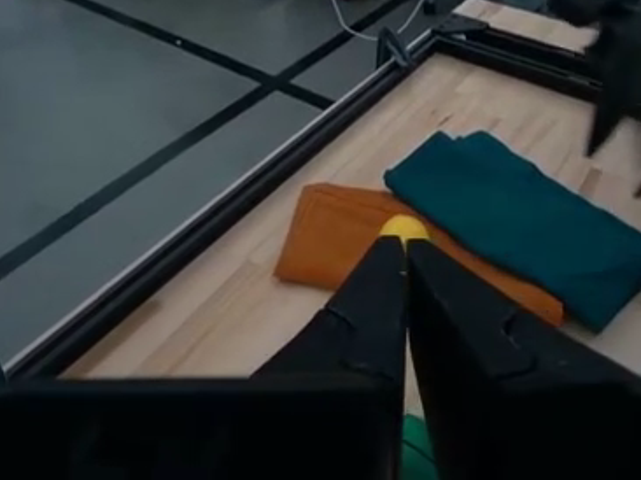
left or right to line up w/ the orange cloth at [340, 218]?
From the hand's current position, the orange cloth is to the left.
What's the remaining forward stroke to the orange cloth?
The fingertips would come level with the orange cloth after a forward move of 38.0 cm.
